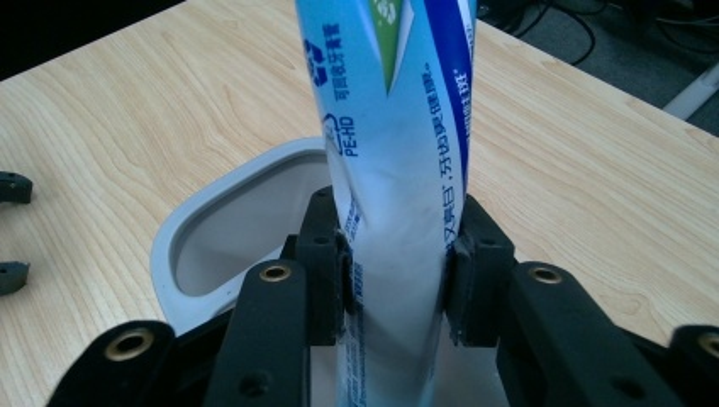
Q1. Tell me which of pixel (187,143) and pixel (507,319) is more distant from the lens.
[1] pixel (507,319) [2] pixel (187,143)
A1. 2

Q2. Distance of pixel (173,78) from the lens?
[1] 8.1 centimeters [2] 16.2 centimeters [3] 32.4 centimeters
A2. 3

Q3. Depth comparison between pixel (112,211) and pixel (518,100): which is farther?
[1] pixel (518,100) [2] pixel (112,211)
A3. 1

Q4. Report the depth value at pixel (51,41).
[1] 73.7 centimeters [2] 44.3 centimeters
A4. 2

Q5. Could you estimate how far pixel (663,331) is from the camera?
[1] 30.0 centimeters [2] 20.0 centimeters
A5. 2

